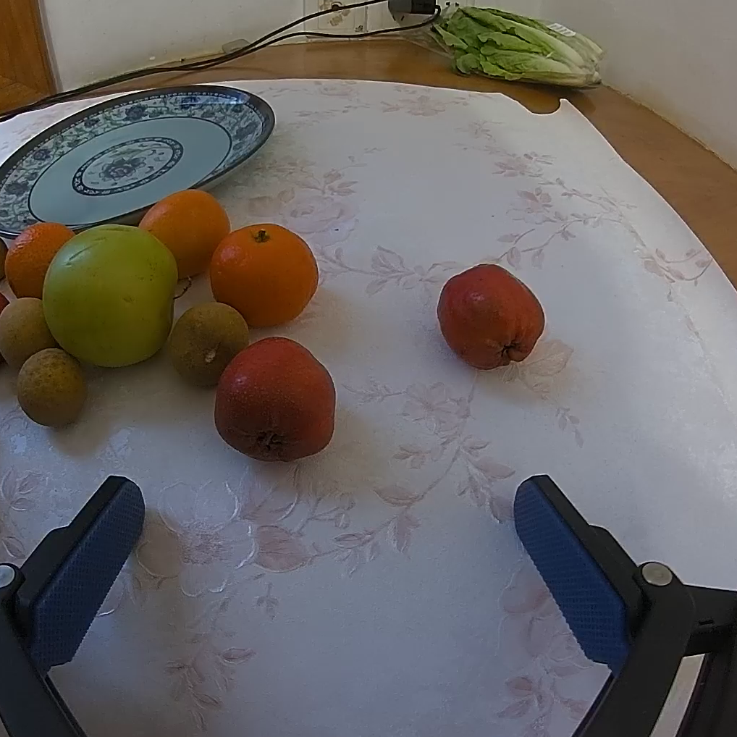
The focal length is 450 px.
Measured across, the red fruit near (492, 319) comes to three centimetres.
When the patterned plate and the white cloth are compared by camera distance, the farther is the patterned plate.
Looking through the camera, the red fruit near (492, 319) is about thirteen centimetres away.
